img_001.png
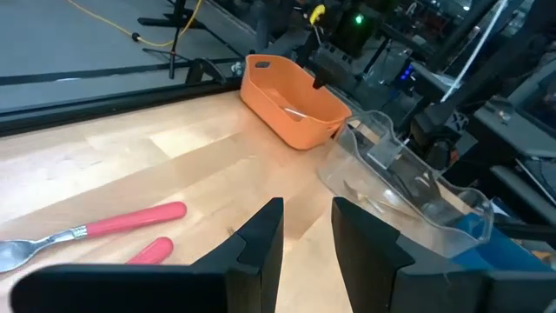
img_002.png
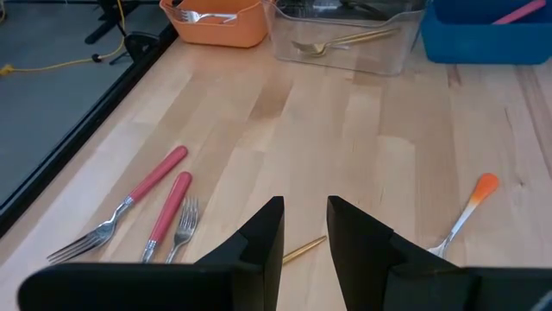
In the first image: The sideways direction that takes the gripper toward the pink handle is left.
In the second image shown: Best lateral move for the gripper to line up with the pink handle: left.
